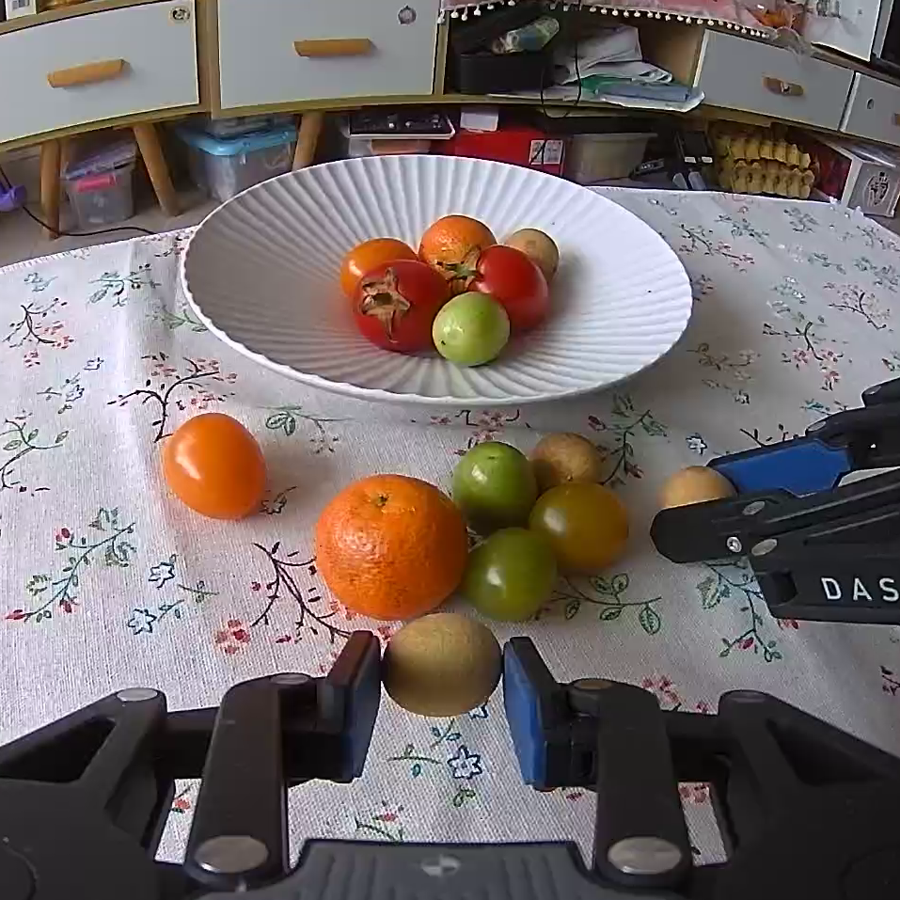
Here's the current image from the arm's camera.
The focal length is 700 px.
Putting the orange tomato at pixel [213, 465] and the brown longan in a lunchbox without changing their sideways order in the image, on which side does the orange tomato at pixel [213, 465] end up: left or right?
Left.
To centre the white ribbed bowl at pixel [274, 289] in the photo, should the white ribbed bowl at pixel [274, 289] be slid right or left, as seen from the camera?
Right.
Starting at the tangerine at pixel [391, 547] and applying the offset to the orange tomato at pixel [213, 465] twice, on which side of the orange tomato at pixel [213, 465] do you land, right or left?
Left.
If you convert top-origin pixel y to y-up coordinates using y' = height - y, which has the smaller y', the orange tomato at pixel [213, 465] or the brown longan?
The brown longan.
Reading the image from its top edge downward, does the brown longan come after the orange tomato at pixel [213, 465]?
Yes.
